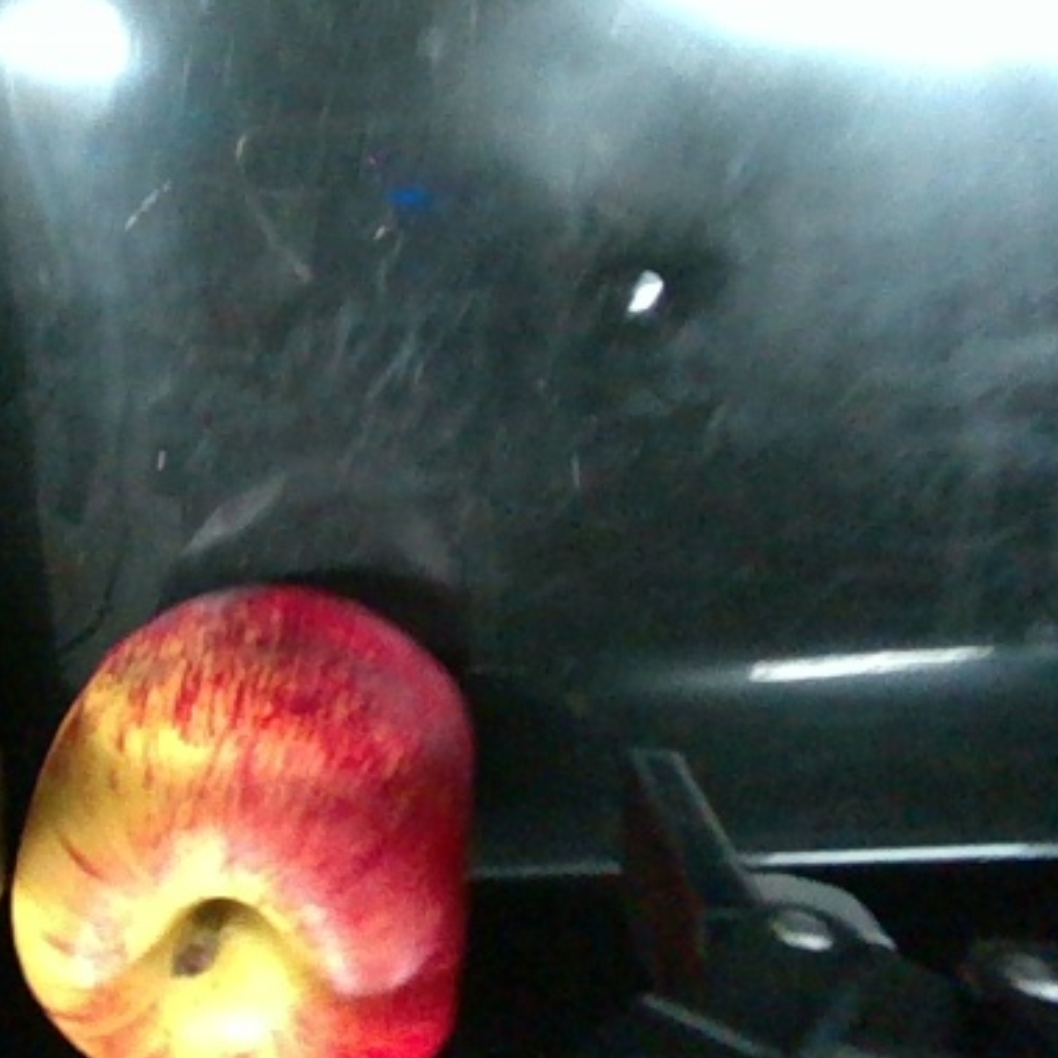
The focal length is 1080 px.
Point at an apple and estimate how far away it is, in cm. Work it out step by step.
Pixel: (251, 828)
Edge pixels: (29, 824), (469, 824)
Span in the image = 469 - 29 = 440 px
Physical span: about 5.8 cm
Distance from the camera = focal length * physical span / span in the image = 1080 * 5.8 / 440 = 14.2 cm
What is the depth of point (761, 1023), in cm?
9.0
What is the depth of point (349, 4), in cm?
17.6
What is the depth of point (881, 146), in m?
0.17
